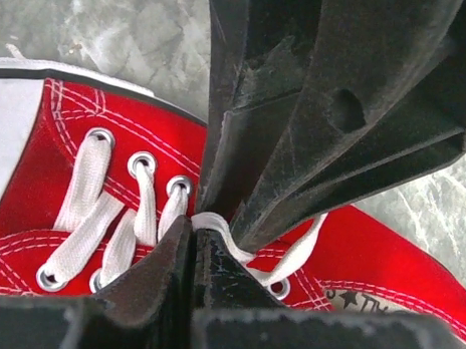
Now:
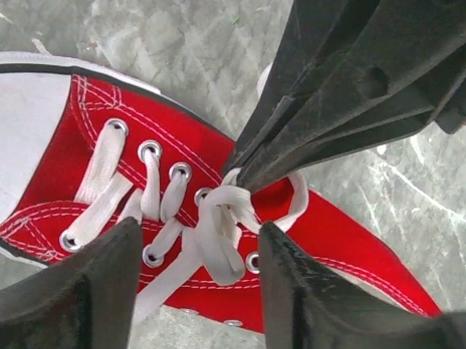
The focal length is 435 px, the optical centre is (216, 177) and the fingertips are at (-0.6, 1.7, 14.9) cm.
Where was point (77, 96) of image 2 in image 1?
[51, 104]
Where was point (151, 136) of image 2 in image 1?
[142, 147]
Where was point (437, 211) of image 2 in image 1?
out of view
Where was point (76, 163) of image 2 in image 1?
[53, 184]
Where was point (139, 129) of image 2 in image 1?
[128, 139]
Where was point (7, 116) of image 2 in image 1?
out of view
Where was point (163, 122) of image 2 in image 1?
[156, 129]
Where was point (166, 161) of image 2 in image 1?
[162, 176]
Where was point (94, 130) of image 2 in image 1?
[73, 144]
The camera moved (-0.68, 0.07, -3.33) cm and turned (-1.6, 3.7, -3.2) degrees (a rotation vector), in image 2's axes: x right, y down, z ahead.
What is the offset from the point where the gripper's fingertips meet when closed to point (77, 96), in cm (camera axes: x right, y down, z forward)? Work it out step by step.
Match in image 1: (51, 104)
Lens distortion: small
With the camera's turn undone = (51, 104) rotated by (1.6, -3.7, 3.2) degrees = (22, 79)
Disparity in x = 22 - 77 = -55 px
Pixels from centre = 22 - 216 = -194 px
Depth = (focal length × move right - pixels from centre × move ahead) / disparity = (435 × (-0.68) - (-194) × (-3.33)) / (-55) = (-295.8 - 646.02) / (-55) = -941.82 / (-55) = 17.1 cm
Right of the camera = (x - centre x) × depth / focal length = (77 - 216) × 17.1 / 435 = -5.5 cm
Down from the camera = (y - centre y) × depth / focal length = (96 - 177) × 17.1 / 435 = -3.2 cm
From the fingertips = (right, down, depth) - fingertips = (-5.5, -3.2, 17.1) - (-0.6, 1.7, 14.9) = (-4.9, -4.9, 2.2) cm
Would closing now pinch that exact spot? no
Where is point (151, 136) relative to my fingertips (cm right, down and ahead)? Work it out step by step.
Match in image 1: (142, 147)
Lens distortion: small
With the camera's turn undone = (142, 147) rotated by (1.6, -3.7, 3.2) degrees = (115, 129)
Disparity in x = 115 - 151 = -36 px
Pixels from centre = 115 - 216 = -101 px
Depth = (focal length × move right - pixels from centre × move ahead) / disparity = (435 × (-0.68) - (-101) × (-3.33)) / (-36) = (-295.8 - 336.33) / (-36) = -632.13 / (-36) = 17.6 cm
Right of the camera = (x - centre x) × depth / focal length = (151 - 216) × 17.6 / 435 = -2.6 cm
Down from the camera = (y - centre y) × depth / focal length = (136 - 177) × 17.6 / 435 = -1.7 cm
From the fingertips = (right, down, depth) - fingertips = (-2.6, -1.7, 17.6) - (-0.6, 1.7, 14.9) = (-2.0, -3.4, 2.7) cm
Would closing now pinch that exact spot? no
